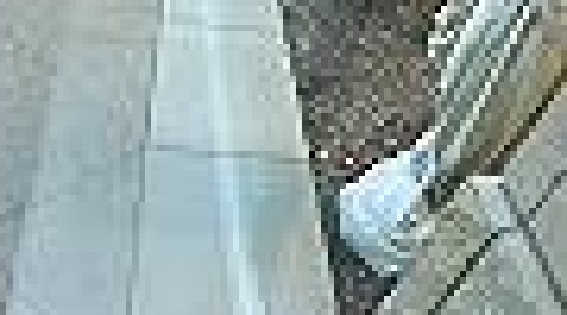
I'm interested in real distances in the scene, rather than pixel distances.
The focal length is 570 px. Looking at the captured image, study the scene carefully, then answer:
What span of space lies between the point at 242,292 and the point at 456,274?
646mm

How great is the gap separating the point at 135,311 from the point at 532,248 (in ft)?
2.744

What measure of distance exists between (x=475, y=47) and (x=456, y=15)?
142mm

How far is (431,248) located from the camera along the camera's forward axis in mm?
963

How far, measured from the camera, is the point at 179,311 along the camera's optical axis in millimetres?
1295

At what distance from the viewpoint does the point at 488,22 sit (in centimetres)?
112.3

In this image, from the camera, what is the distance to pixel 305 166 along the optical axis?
1756mm

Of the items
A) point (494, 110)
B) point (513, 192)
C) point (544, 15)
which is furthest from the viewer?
point (494, 110)

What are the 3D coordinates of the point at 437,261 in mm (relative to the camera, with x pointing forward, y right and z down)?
(945, 261, 176)

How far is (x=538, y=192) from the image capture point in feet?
2.446

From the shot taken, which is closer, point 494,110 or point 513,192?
point 513,192

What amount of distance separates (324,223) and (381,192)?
198 millimetres

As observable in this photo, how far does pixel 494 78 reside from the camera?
1.142 m

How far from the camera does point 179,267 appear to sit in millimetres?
1333

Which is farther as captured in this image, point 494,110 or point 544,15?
point 494,110

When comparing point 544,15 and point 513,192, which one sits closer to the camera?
point 513,192

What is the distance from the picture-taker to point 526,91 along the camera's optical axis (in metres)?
1.113

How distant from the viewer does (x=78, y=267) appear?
1055 millimetres

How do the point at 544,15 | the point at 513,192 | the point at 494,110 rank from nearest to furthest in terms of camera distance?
the point at 513,192 → the point at 544,15 → the point at 494,110

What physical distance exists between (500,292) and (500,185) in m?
0.156

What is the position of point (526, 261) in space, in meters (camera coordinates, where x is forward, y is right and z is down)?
(0.741, 0.325, 0.140)

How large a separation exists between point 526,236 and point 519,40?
1.515 feet

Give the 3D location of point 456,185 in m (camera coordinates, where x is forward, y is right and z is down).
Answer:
(1.379, 0.430, 0.070)
